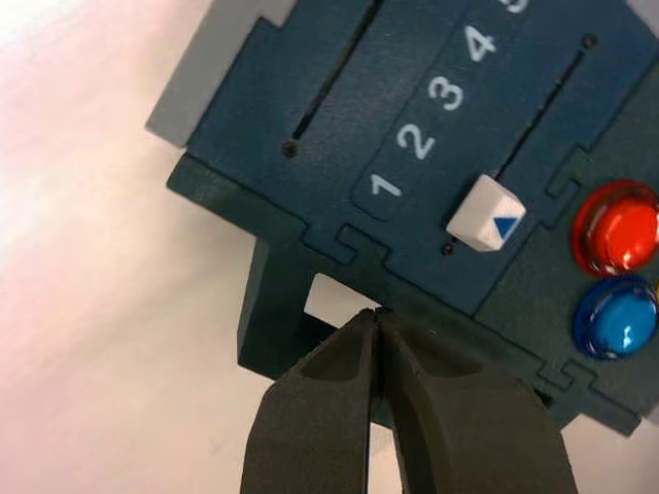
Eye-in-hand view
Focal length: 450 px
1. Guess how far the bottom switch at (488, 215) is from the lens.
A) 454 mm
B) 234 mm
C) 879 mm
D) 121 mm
D
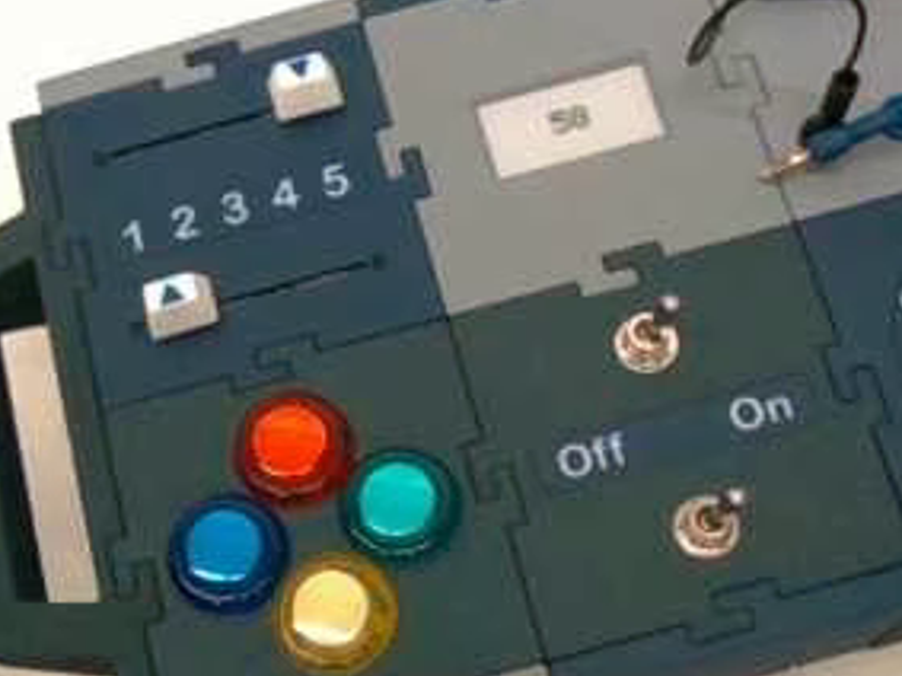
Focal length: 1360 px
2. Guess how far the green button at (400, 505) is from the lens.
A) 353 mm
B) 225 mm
A
